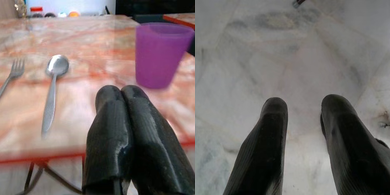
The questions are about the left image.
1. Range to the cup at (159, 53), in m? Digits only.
0.202
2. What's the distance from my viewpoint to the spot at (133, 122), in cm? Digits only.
6.6
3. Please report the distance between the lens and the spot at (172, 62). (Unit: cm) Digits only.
20.5
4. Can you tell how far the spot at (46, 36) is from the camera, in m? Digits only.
0.518
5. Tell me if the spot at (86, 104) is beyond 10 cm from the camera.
Yes
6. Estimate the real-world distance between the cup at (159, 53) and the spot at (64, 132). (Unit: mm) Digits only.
146
